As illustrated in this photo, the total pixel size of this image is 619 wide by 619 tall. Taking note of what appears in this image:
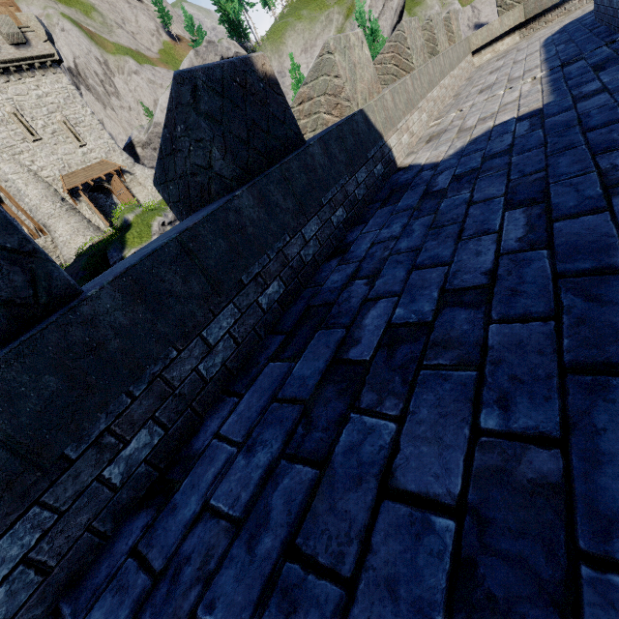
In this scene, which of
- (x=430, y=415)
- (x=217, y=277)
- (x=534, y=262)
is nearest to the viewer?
(x=430, y=415)

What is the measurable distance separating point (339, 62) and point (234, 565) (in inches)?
225

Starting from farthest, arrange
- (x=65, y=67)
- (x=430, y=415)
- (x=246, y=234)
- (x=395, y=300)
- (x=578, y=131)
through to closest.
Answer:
(x=65, y=67), (x=578, y=131), (x=246, y=234), (x=395, y=300), (x=430, y=415)

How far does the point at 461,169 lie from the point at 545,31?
1172cm

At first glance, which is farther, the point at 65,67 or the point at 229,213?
the point at 65,67

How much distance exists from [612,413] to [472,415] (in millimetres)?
425

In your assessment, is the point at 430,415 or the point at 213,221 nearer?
the point at 430,415

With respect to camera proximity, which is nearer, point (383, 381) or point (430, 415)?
point (430, 415)

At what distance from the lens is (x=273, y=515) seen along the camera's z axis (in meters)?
1.31

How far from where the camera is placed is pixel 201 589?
1231mm

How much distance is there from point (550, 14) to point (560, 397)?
1666 centimetres

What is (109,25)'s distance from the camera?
2105 inches

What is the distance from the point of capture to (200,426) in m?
2.08

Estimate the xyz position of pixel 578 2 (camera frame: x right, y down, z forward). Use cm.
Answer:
(927, -1057, 1065)

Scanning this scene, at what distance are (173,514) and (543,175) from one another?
3550mm

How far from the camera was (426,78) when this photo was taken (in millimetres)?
6770

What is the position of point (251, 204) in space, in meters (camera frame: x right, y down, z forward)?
(-0.49, -0.89, 2.62)

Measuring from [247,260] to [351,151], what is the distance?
244 centimetres

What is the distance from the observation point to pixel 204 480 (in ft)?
5.41

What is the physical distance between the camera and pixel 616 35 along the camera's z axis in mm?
5184

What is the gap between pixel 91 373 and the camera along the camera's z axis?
1656mm

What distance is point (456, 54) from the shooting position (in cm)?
932

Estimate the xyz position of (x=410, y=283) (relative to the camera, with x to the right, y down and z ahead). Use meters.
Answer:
(0.72, -0.18, 2.22)
